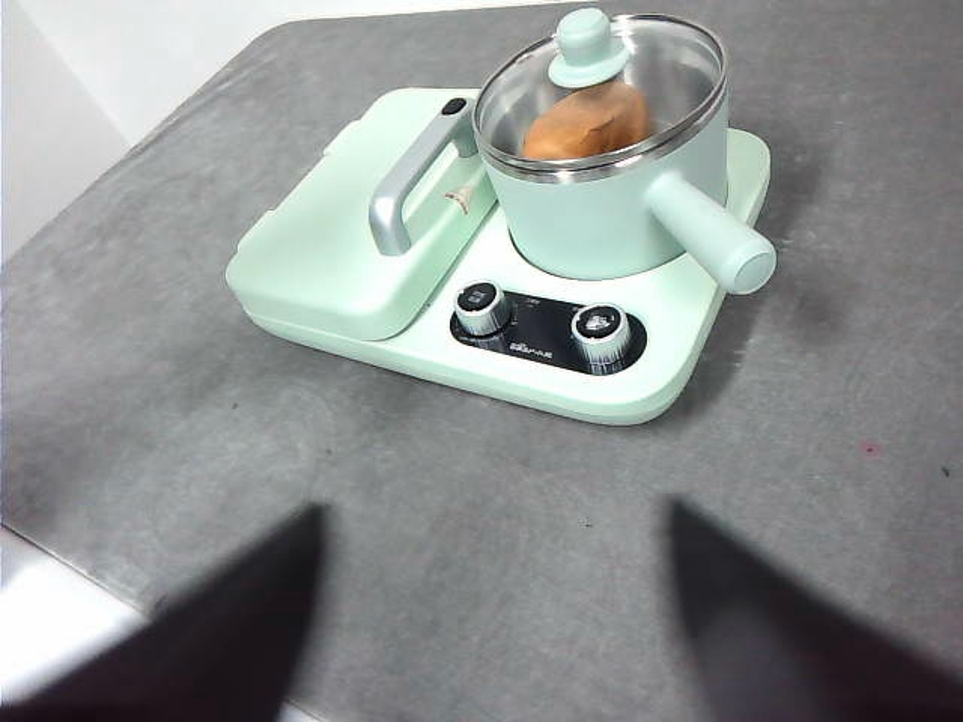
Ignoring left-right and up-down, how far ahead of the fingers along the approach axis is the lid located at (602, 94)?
0.347 m.
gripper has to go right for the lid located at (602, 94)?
Yes.
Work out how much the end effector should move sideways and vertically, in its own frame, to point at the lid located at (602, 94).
Right by 0.067 m; up by 0.073 m.
